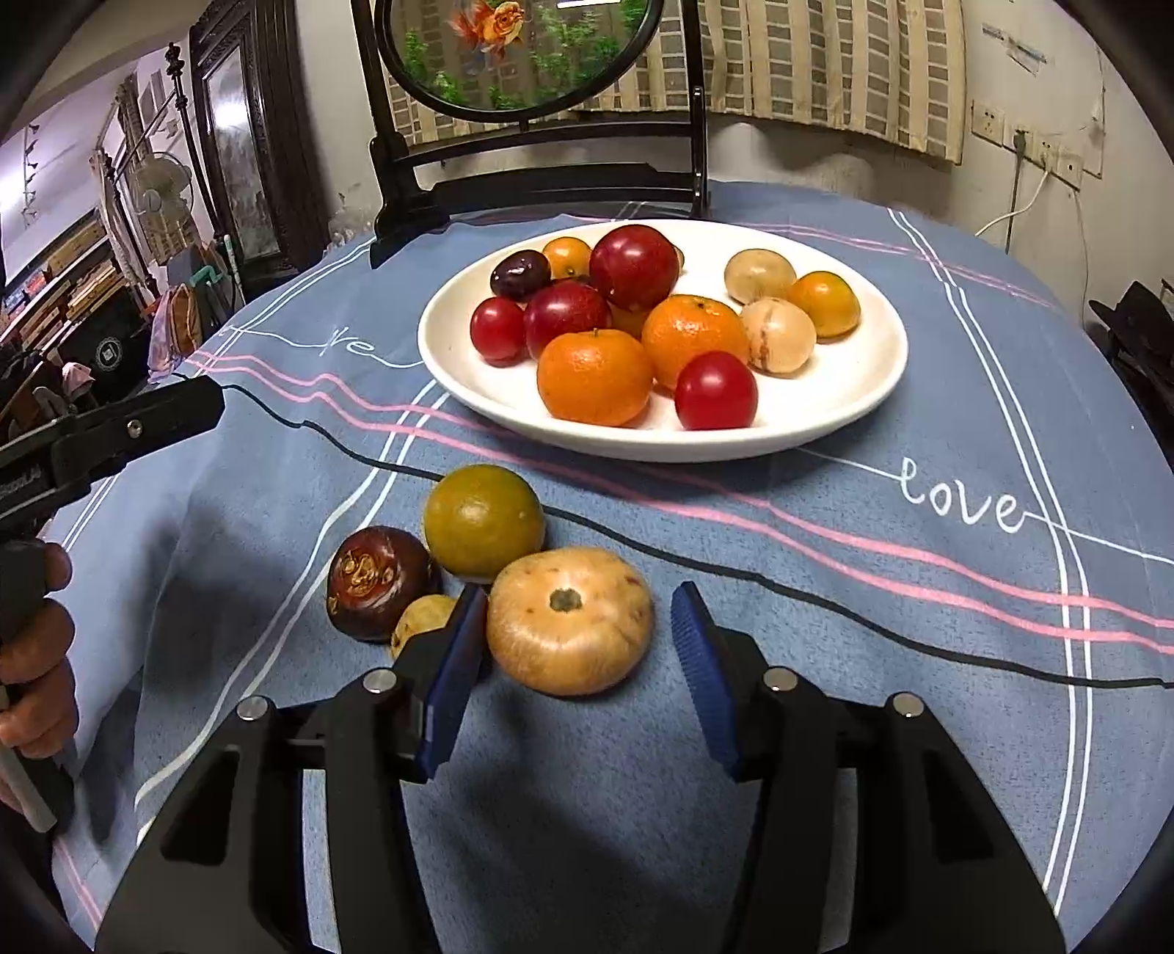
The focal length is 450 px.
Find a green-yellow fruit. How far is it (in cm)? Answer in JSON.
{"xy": [486, 521], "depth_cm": 12.9}
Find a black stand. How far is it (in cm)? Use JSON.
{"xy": [527, 183], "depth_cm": 39.2}
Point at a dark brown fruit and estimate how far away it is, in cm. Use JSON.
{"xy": [378, 579], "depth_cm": 13.0}
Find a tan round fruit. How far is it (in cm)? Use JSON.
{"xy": [569, 620], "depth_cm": 10.9}
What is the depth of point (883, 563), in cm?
12.8
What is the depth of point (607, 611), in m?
0.109
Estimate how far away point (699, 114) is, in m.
0.288
